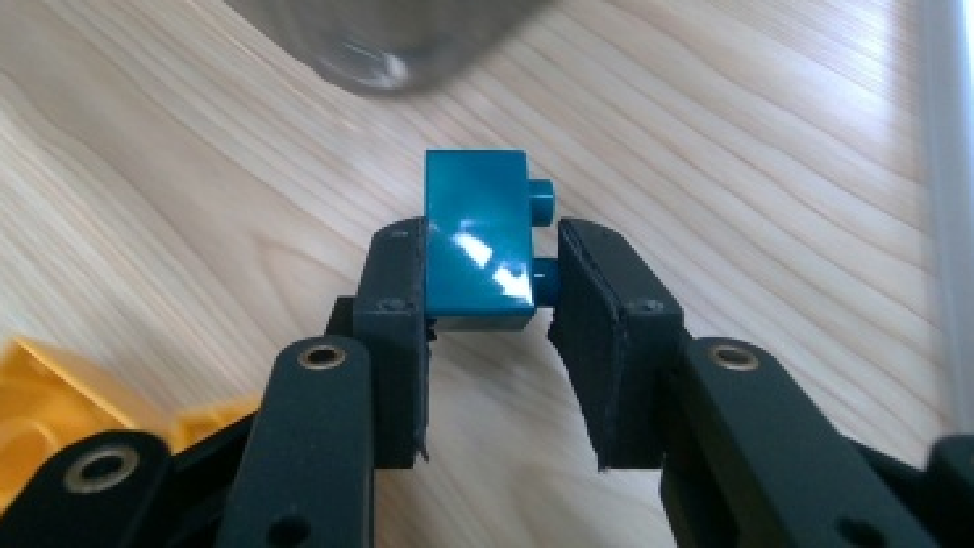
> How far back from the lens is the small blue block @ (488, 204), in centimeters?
9.1 cm
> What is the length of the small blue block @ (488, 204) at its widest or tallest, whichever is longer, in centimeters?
2.9 cm
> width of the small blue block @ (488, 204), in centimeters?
1.6 cm
